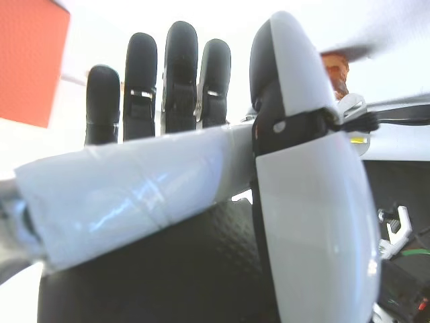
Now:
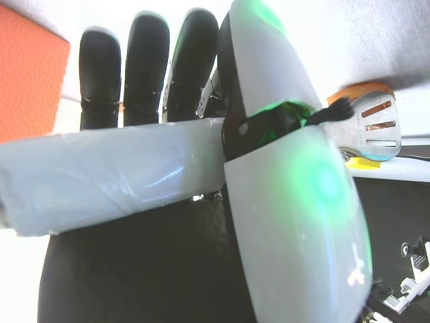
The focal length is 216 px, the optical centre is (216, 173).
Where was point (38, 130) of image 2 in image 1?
[46, 90]
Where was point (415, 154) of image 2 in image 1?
[385, 117]
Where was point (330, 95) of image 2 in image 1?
hidden
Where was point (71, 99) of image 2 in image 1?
[71, 80]
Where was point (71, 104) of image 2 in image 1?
[70, 86]
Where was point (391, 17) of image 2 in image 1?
out of view
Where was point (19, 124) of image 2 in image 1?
[30, 84]
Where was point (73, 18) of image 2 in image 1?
out of view
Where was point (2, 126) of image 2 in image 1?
[15, 84]
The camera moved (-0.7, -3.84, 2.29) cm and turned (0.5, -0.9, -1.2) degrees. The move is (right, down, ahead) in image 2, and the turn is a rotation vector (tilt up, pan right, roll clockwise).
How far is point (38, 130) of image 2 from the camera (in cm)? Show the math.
In image 1: (46, 90)
Lens distortion: too large to triangulate
Estimated depth ≈ 15.1 cm
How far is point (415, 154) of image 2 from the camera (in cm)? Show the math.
In image 1: (385, 117)
Lens distortion: too large to triangulate
Estimated depth ≈ 20.9 cm
